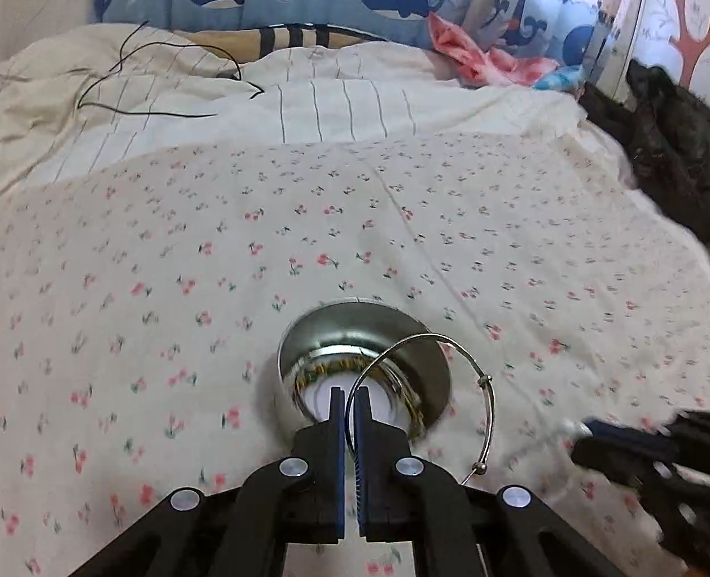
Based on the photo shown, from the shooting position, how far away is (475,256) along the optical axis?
327 mm

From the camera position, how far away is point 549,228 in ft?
1.251

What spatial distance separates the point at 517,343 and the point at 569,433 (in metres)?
0.085

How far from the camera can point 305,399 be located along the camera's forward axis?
0.674 feet

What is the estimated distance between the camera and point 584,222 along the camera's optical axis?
41.2 centimetres

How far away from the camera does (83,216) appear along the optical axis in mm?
292

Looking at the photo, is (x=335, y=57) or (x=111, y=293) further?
(x=335, y=57)

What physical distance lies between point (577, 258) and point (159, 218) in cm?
45.4

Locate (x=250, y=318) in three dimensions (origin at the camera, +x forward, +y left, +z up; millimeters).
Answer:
(241, 75, -21)

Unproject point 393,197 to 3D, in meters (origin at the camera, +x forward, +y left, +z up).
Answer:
(0.362, -0.041, 0.097)

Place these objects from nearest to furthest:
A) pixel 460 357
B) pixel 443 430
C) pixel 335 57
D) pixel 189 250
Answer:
pixel 443 430 < pixel 460 357 < pixel 189 250 < pixel 335 57

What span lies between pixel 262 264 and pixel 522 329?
0.221 m

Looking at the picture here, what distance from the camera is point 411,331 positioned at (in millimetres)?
216

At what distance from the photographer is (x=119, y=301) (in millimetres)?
218

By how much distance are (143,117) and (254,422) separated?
54.4 cm

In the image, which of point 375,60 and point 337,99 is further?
point 375,60

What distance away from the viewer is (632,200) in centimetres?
55.3

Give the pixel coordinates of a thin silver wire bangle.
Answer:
(435,388)
